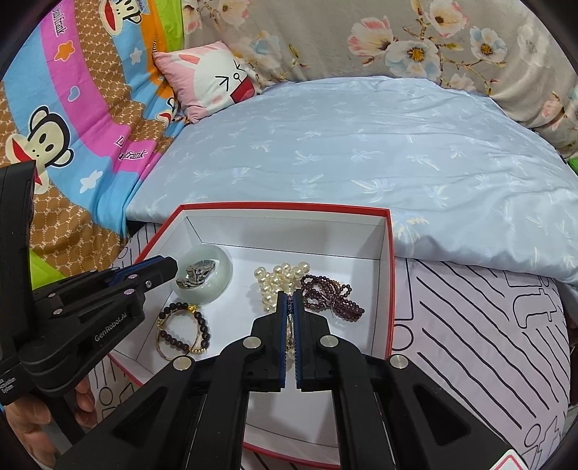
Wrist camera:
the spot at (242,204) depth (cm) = 22
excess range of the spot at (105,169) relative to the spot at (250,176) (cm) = 5
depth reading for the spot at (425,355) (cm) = 14
